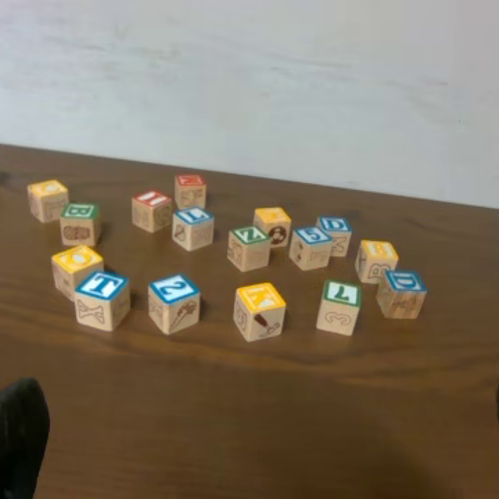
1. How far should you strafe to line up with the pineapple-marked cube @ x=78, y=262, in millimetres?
left by 149
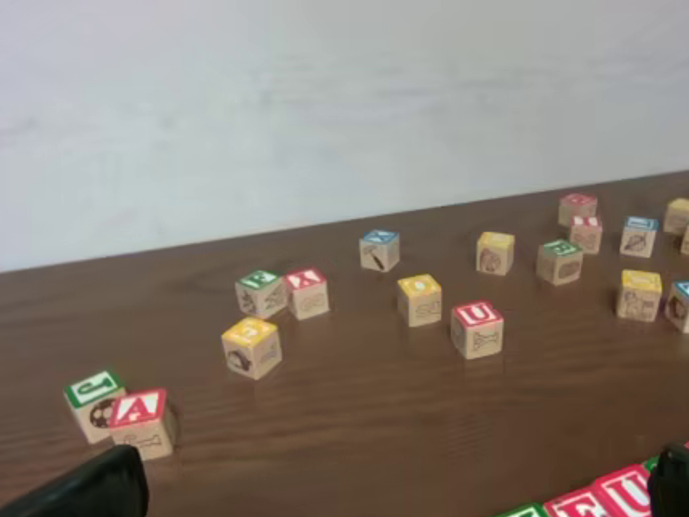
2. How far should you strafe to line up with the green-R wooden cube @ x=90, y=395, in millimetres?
left by 192
